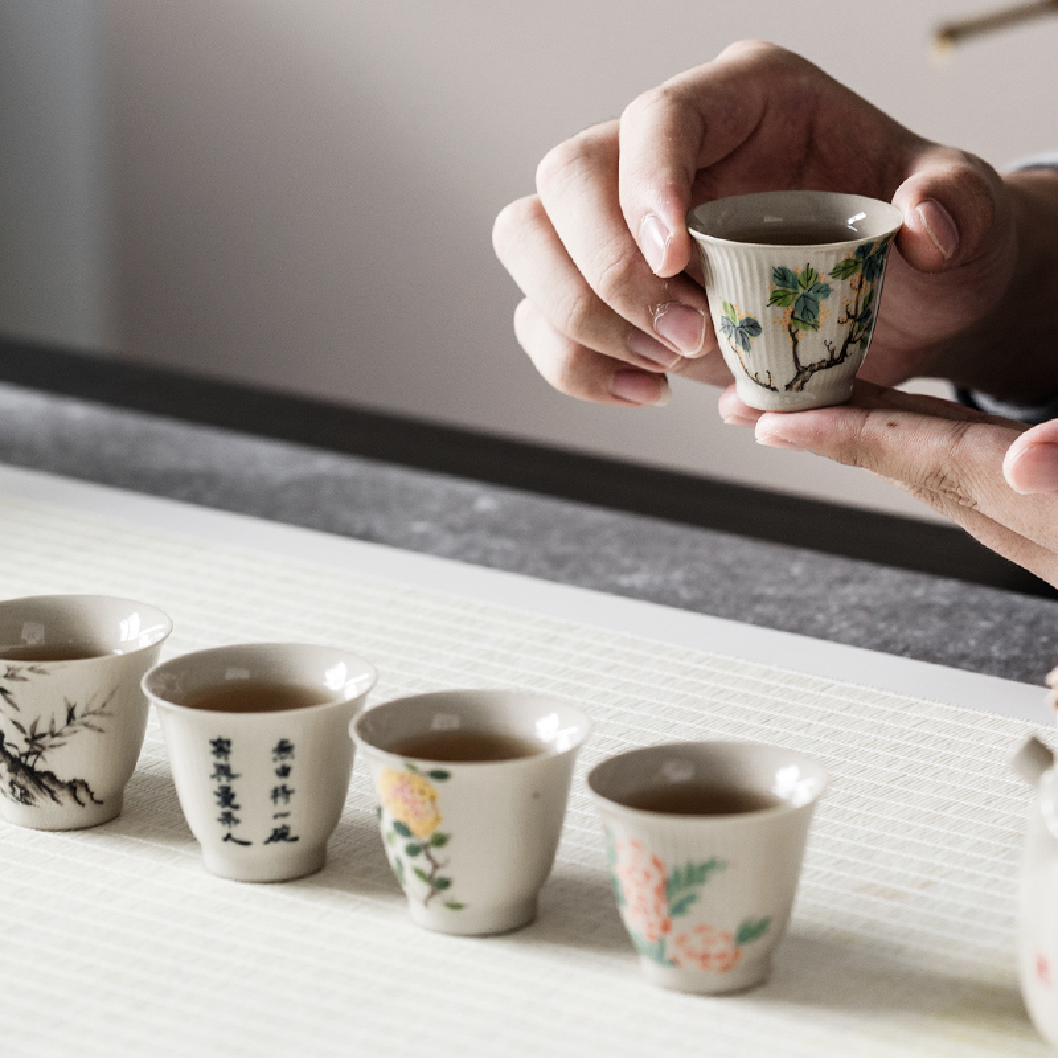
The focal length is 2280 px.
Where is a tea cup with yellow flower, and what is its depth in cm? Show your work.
Location: (472, 799)
Edge pixels: (470, 934), (472, 691)
Size in pixels = √((472 − 470)² + (934 − 691)²) = 243 px
Real size ≈ 6.6 cm
Depth = focal length × real size ÷ size in pixels = 2280 × 6.6 ÷ 243 = 61.9 cm
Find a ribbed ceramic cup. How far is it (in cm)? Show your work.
Location: (706, 858)
Edge pixels: (698, 991), (714, 742)
Size in pixels = √((714 − 698)² + (991 − 742)²) = 250 px
Real size ≈ 6.4 cm
Depth = focal length × real size ÷ size in pixels = 2280 × 6.4 ÷ 250 = 58.4 cm
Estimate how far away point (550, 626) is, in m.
0.853
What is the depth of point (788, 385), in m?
0.761
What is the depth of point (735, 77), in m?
0.893
